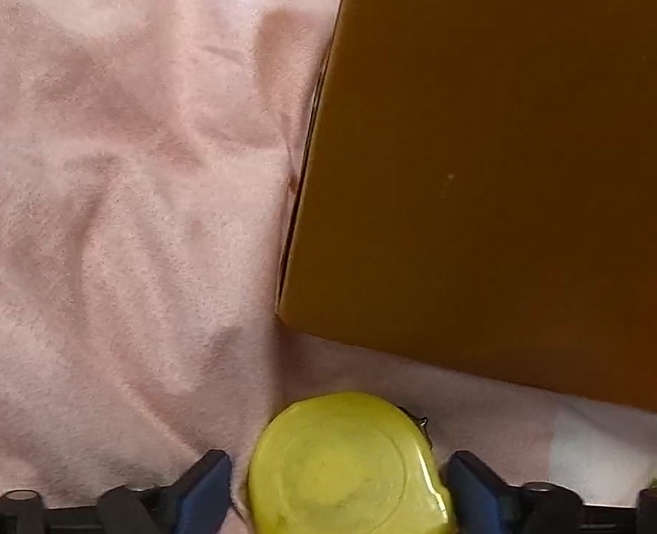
Query: From this vantage point, how far off is the point at [482, 118]?
A. 84 millimeters
B. 32 millimeters
C. 20 millimeters
D. 52 millimeters
Result: A
Query: Quick one: depth of the point at [1, 38]?
A. 122 millimeters
B. 493 millimeters
C. 990 millimeters
D. 245 millimeters
Result: A
Query: Give me the direct distance from the point at [9, 193] to the point at [1, 38].
A. 75 millimeters
B. 52 millimeters
Result: B
Query: Is the camera closer to the point at [447, 355] than to the point at [9, 193]?
A. Yes
B. No
Result: B
Query: what is distance of the point at [195, 244] to the camera
A. 141 millimeters
B. 83 millimeters
C. 48 millimeters
D. 28 millimeters
Result: A
Query: Depth of the point at [571, 317] from the viewer?
A. 75 millimeters
B. 116 millimeters
C. 49 millimeters
Result: B
Query: What distance separates the point at [404, 185] from the camera?
A. 145 millimeters
B. 97 millimeters
Result: B
Query: Work out how far the point at [447, 355] is from the point at [404, 185].
A. 108 millimeters
B. 28 millimeters
C. 56 millimeters
Result: C
